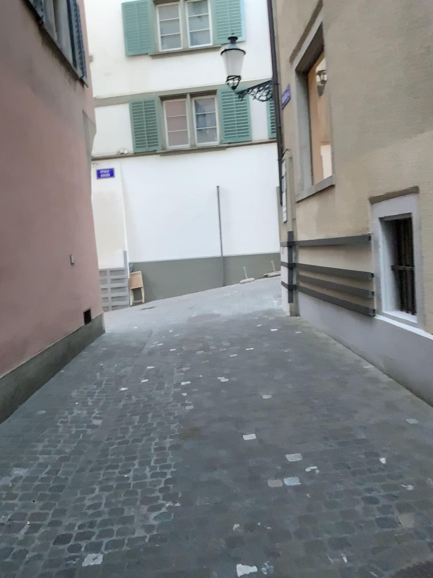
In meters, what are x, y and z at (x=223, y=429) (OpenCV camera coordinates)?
(0.06, 1.11, 3.69)

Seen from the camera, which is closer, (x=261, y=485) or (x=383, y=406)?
(x=261, y=485)

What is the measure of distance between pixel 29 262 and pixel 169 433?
234cm

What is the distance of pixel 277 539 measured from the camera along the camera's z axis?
2.29 metres

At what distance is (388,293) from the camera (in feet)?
15.7

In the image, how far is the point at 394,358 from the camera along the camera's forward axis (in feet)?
14.2

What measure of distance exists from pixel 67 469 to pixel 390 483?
2.03 m

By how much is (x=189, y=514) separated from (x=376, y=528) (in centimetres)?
94

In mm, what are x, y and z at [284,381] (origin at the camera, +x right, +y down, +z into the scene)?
(661, 951, 4676)

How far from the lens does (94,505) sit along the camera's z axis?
2.75 metres

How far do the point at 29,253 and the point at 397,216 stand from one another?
11.7ft

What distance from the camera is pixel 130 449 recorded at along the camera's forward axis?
3.50 meters

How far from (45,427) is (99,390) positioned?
953 millimetres

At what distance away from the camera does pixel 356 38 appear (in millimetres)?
4703

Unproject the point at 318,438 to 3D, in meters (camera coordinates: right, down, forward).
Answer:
(0.70, 1.06, 3.33)

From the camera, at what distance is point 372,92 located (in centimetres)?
443

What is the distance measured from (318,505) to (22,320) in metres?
3.31

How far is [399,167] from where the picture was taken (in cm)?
402

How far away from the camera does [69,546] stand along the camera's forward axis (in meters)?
2.40
